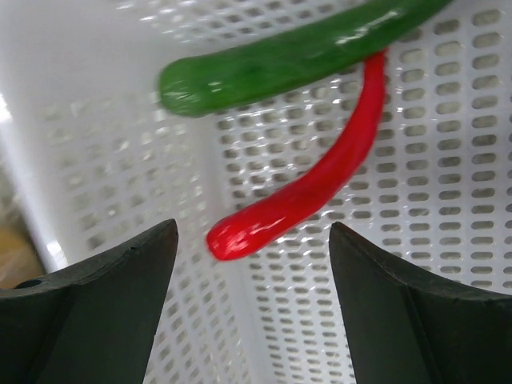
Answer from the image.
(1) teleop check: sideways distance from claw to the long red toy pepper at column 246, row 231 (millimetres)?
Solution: 4 mm to the left.
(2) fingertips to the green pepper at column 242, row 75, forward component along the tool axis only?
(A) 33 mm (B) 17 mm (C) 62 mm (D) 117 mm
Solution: C
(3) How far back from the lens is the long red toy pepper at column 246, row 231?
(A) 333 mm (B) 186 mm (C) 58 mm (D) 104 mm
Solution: B
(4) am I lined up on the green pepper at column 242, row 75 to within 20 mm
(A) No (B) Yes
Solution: A
